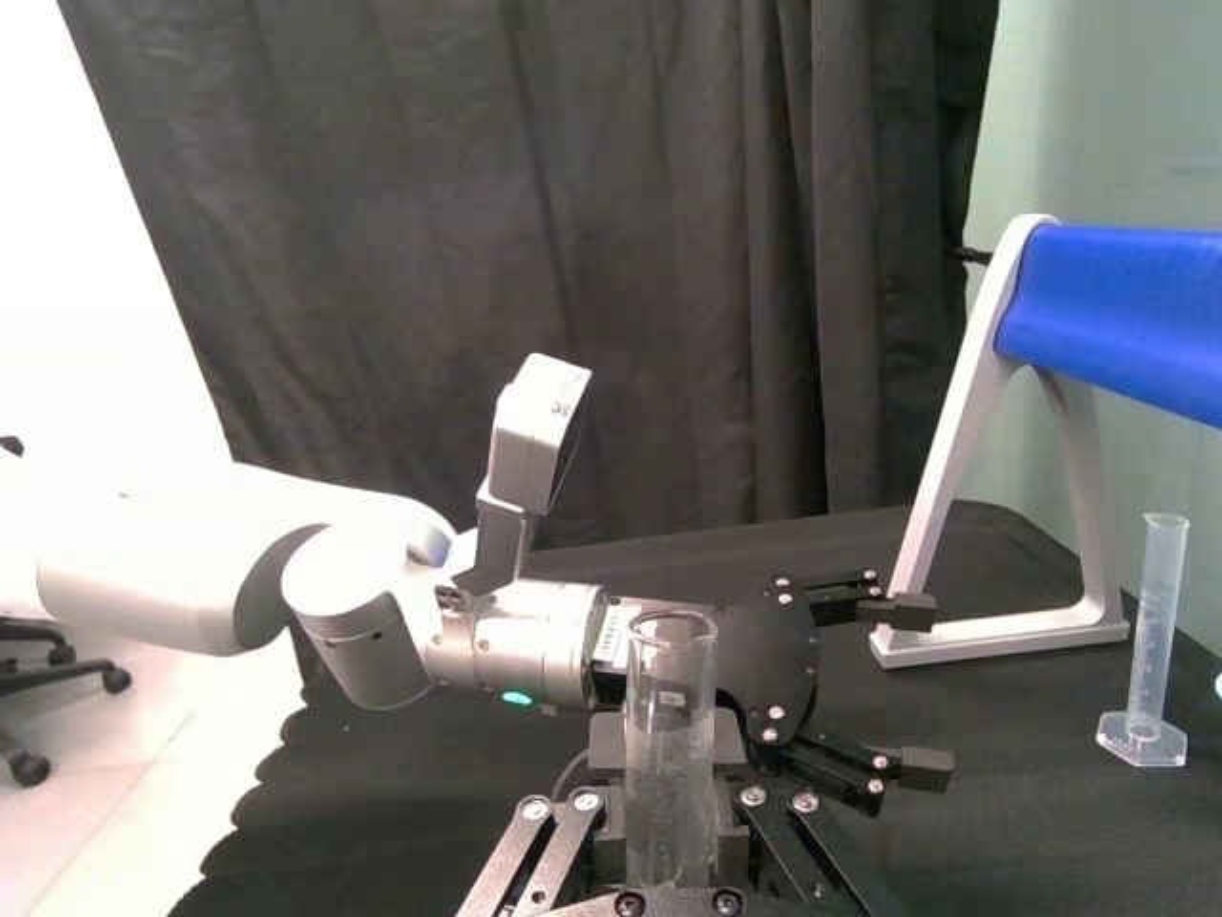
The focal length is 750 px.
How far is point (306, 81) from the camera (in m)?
1.06
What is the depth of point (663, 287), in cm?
111.2
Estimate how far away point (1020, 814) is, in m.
0.37
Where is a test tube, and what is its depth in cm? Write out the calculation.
Pixel: (673, 644)
Edges: (626, 748), (710, 749)
Apparent size = √((710 - 626)² + (749 - 748)²) = 84 px
True size ≈ 1.6 cm
Distance from the camera = focal length × true size / apparent size = 750 × 1.6 / 84 = 14.3 cm
